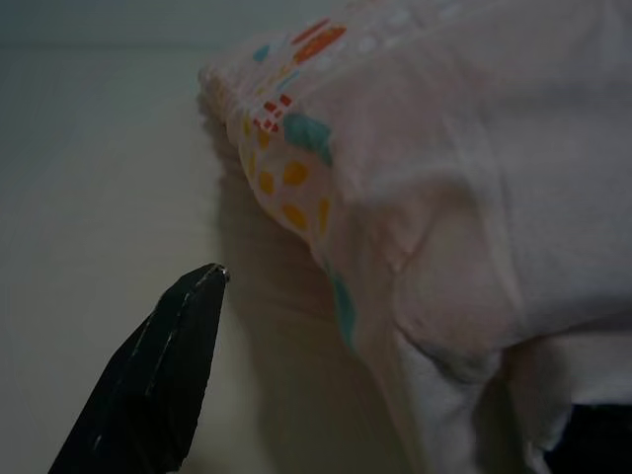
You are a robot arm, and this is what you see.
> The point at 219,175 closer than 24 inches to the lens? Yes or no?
yes
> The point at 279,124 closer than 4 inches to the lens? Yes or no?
no
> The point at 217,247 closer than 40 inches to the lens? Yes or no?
yes
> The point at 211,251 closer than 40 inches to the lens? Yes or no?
yes
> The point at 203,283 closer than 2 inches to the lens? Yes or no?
no
